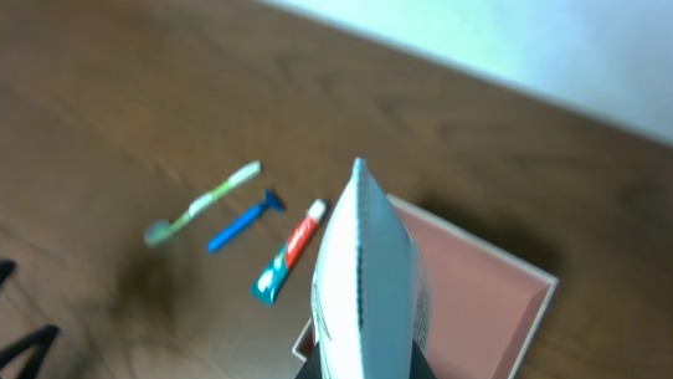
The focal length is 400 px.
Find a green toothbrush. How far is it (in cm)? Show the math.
Position in the image: (162, 229)
Endpoints: (146, 240), (260, 168)
Span in pixels = √((260 - 146)² + (240 - 168)²) = 135 px
True span ≈ 19.0 cm
Distance from the camera = focal length × true span / span in pixels = 400 × 19.0 / 135 = 56.3 cm
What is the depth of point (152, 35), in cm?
70.3
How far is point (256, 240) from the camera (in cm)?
54.3
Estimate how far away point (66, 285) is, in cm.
56.3
